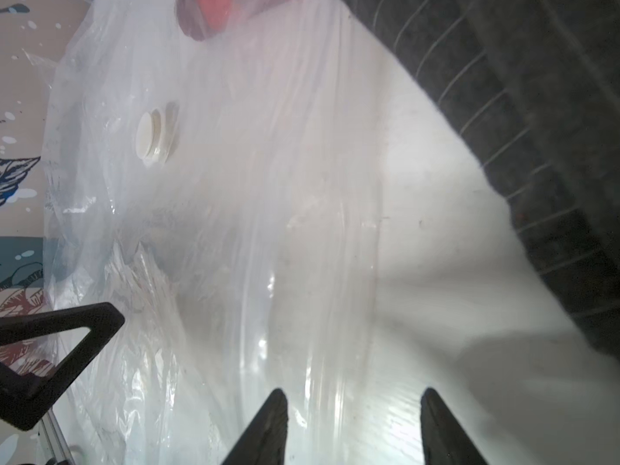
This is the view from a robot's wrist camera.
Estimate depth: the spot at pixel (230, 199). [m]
Around 0.200 m
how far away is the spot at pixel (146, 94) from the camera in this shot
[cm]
Around 33.2 cm
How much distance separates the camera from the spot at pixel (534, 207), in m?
Around 0.072 m
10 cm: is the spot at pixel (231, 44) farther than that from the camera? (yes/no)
Yes
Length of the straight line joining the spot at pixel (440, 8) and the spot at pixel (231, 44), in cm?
Around 17.1 cm
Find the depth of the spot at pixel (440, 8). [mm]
Around 84 mm
